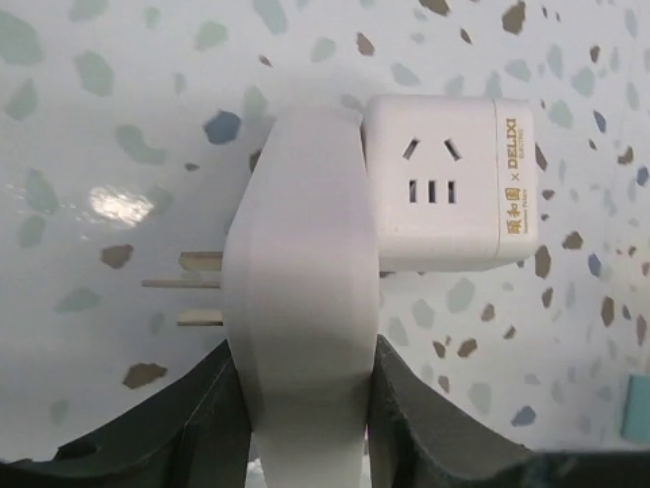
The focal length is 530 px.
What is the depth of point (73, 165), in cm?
18.1
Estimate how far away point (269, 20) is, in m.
0.218
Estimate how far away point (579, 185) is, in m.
0.321
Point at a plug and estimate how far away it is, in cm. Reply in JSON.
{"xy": [452, 169], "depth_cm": 17.0}
